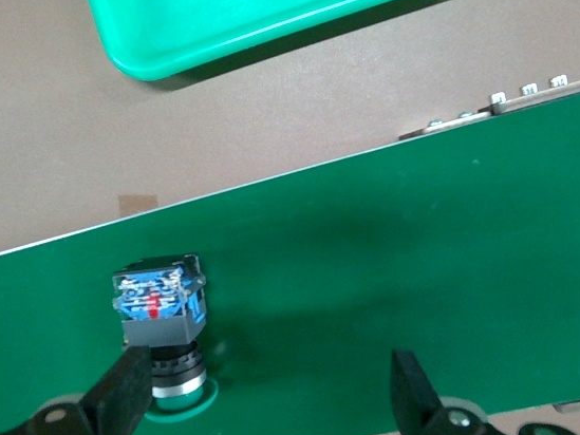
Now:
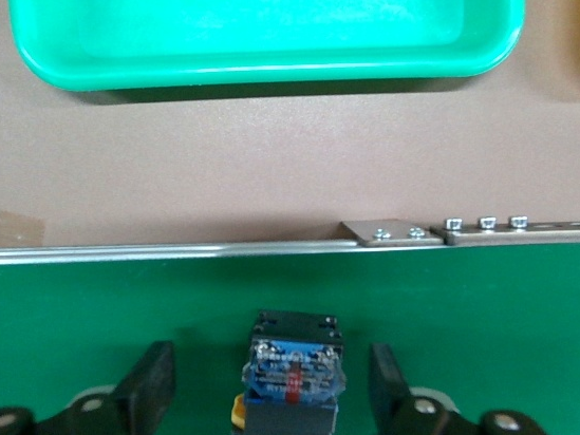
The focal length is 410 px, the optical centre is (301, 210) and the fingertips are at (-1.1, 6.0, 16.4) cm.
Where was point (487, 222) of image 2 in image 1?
[529, 90]
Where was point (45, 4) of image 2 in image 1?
[120, 17]
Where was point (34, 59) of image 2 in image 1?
[121, 61]
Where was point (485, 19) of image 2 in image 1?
out of view
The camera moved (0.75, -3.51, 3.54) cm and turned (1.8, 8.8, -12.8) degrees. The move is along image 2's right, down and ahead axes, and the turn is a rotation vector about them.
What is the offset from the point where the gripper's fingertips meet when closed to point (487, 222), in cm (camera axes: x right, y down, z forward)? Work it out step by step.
Same point in image 1: (529, 90)
Lens distortion: small
Corrected for the turn = (529, 90) rotated by (-1.8, -8.8, 12.8) degrees = (469, 154)
Shift in y = 154 - 222 = -68 px
Pixels from centre = 154 - 210 = -56 px
Depth = (focal length · move down - pixels from centre · move ahead) / shift = (410 · (-3.51) - (-56) · 3.54) / (-68) = (-1439.1 - (-198.24)) / (-68) = -1240.86 / (-68) = 18.2 cm
Right of the camera = (x - centre x) · depth / focal length = (487 - 301) · 18.2 / 410 = 8.3 cm
Down from the camera = (y - centre y) · depth / focal length = (222 - 210) · 18.2 / 410 = 0.5 cm
From the fingertips = (right, down, depth) - fingertips = (8.3, 0.5, 18.2) - (-1.1, 6.0, 16.4) = (9.4, -5.5, 1.8) cm
Between the fingers? no
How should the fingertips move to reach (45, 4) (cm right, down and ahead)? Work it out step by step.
Same point in image 1: (120, 17)
Lens distortion: small
Corrected for the turn = (120, 17) rotated by (-1.8, -8.8, 12.8) degrees = (94, -26)
Shift in x = 94 - 45 = 49 px
Pixels from centre = 94 - 301 = -207 px
Depth = (focal length · move right - pixels from centre · move ahead) / shift = (410 · 0.75 - (-207) · 3.54) / 49 = (307.5 - (-732.78)) / 49 = 1040.28 / 49 = 21.2 cm
Right of the camera ≈ -13.4 cm
Down from the camera ≈ -10.8 cm
From the fingertips = (right, down, depth) - fingertips = (-13.4, -10.8, 21.2) - (-1.1, 6.0, 16.4) = (-12.3, -16.8, 4.8) cm
Between the fingers? no
